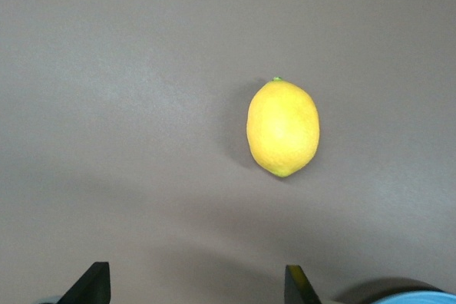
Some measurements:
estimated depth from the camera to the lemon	25 centimetres
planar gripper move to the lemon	Right: 7 centimetres and up: 9 centimetres
